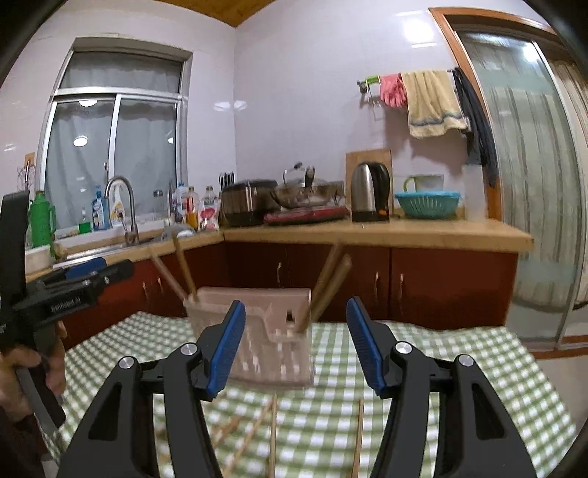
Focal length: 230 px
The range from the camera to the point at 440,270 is 0.49 m.
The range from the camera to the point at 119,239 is 1.01 m.
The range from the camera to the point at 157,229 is 1.21 m.
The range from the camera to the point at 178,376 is 0.06 m.
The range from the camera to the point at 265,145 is 1.48 m.
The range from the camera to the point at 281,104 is 1.33 m.
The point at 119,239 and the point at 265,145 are 1.16 m apart.
